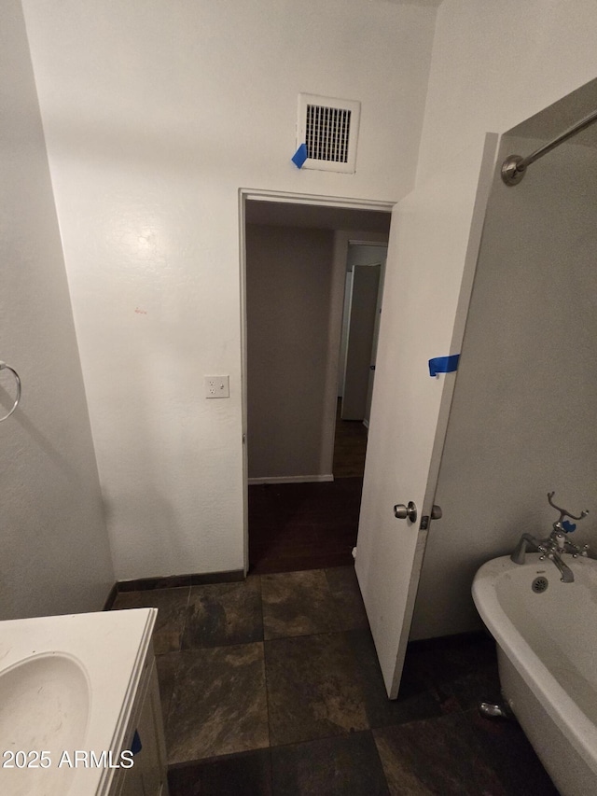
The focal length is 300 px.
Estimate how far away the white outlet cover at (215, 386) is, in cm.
140.8
